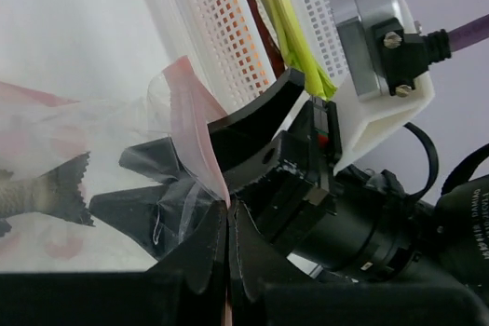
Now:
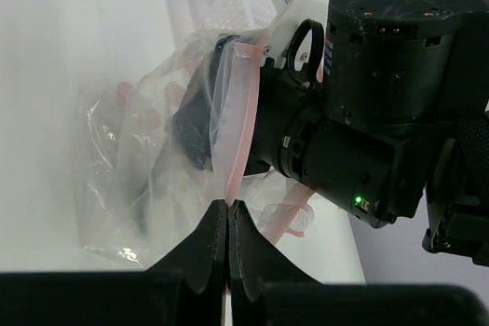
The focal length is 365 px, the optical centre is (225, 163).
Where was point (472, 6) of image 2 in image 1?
moved
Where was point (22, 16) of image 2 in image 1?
out of view
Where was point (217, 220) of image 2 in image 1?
on the gripper
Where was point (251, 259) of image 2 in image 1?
on the gripper
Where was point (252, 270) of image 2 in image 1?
on the gripper
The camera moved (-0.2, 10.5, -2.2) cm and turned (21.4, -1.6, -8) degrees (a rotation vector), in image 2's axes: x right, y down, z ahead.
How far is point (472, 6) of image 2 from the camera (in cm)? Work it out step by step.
Same point in image 1: it moved, so can't triangulate
Estimated depth ≈ 13.8 cm
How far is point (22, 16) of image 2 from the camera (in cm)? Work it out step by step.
Same point in image 1: out of view, so can't triangulate
Estimated depth ≈ 34.1 cm
